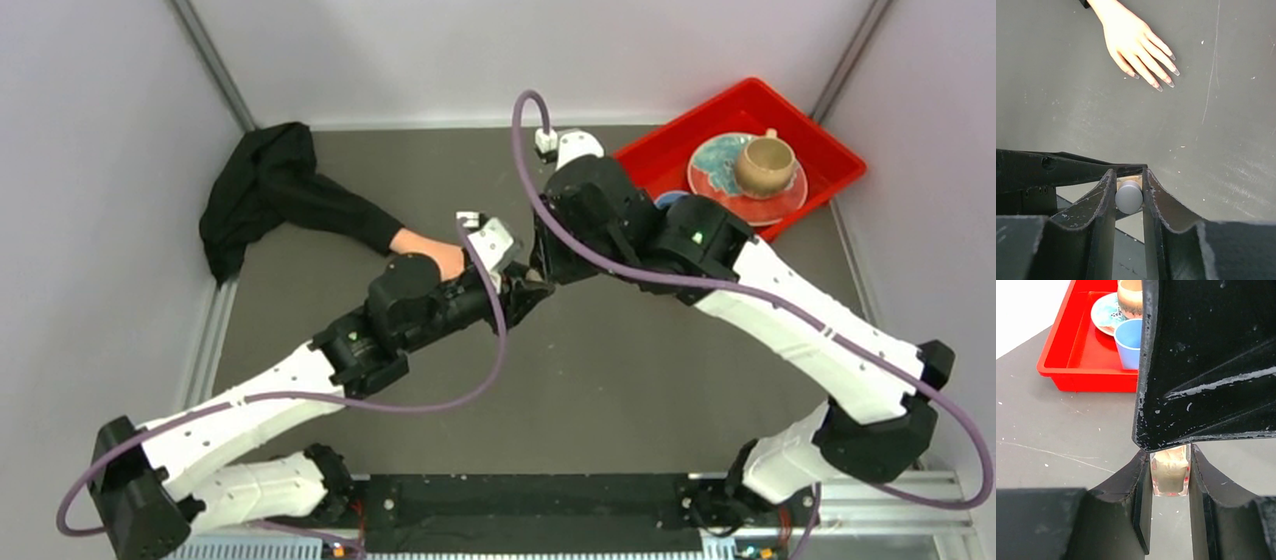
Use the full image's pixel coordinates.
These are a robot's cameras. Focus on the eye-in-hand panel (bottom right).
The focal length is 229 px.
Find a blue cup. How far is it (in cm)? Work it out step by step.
Pixel: (1129, 335)
Opposite edges: (1125, 368), (1128, 320)
Apparent size = sqrt((1128 - 1125)**2 + (368 - 320)**2) = 48 px
Physical size ~ 9.1 cm
Depth = focal length * physical size / apparent size = 229 * 9.1 / 48 = 43.4 cm
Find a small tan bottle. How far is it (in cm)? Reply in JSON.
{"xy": [1170, 475], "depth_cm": 11.1}
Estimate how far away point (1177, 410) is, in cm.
8.2
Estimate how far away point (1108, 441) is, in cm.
44.1
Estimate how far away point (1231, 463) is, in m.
0.435
